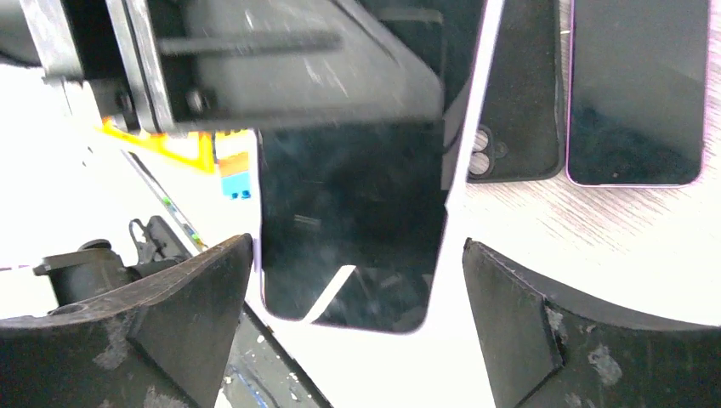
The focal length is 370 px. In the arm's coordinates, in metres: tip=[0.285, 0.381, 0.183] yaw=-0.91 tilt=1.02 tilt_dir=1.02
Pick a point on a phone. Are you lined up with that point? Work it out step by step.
Phone: at (639, 40)
Where the gripper would land if it went straight down: (354, 246)
Error right in the picture ≈ 0.116 m
Error up in the picture ≈ 0.125 m
Picture right, in the arm's axes = (cos(yaw), sin(yaw)) = (cos(-0.91), sin(-0.91)) = (0.614, -0.790)
Picture up, in the arm's axes = (-sin(yaw), cos(yaw)) = (0.790, 0.614)
Move = error right * picture right + error up * picture up = 0.116 * (0.614, -0.790) + 0.125 * (0.790, 0.614) = (0.170, -0.015) m
Goal = tip + move = (0.285, 0.381) + (0.170, -0.015) = (0.455, 0.366) m
Distance to move = sqrt(0.170^2 + (-0.015)^2) = 0.171 m
Lined up (within 0.02 m)? 0.171 >= 0.02, so no
